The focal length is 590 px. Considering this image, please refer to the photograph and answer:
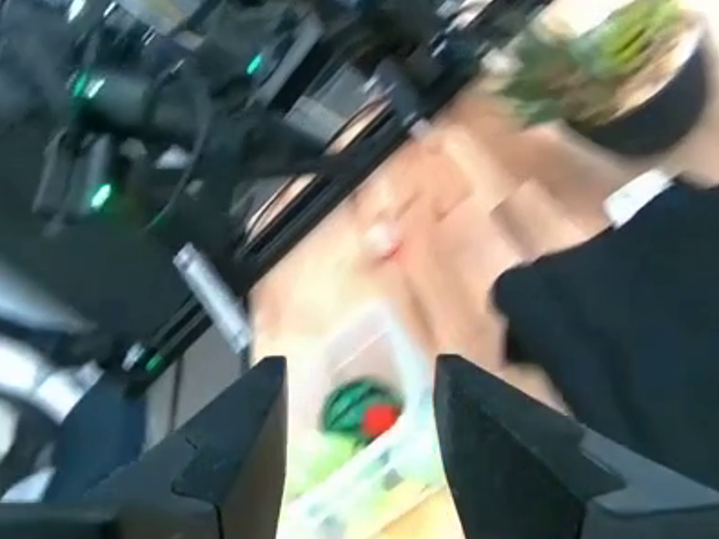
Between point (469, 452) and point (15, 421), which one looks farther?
point (15, 421)

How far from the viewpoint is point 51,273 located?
9.378ft

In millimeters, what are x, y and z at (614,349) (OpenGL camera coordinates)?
(145, -46, -349)

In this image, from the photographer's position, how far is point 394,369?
0.431m

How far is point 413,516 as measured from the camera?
39.7 cm

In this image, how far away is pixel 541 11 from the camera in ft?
2.169

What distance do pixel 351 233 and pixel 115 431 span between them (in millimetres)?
1337

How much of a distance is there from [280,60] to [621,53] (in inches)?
32.01

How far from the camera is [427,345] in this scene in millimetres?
483

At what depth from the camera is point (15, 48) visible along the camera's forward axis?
14.68 inches

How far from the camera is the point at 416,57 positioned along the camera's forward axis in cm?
68.4

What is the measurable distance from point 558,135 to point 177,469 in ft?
1.676

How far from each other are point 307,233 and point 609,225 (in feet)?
1.387

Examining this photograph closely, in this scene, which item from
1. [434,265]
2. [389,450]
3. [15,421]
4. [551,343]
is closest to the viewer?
[389,450]

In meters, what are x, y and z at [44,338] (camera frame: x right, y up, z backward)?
(-0.444, -0.097, -0.794)

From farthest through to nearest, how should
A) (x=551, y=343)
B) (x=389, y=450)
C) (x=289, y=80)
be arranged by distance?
(x=289, y=80), (x=551, y=343), (x=389, y=450)

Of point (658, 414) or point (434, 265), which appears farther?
point (434, 265)

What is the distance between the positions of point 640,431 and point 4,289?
3.217m

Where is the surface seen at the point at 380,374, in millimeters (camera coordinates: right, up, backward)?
(14, -78, -436)

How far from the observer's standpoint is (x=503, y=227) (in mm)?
503

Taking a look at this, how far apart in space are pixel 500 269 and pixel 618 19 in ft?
0.630

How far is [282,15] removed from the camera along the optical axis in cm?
119.9

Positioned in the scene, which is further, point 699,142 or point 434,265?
point 434,265
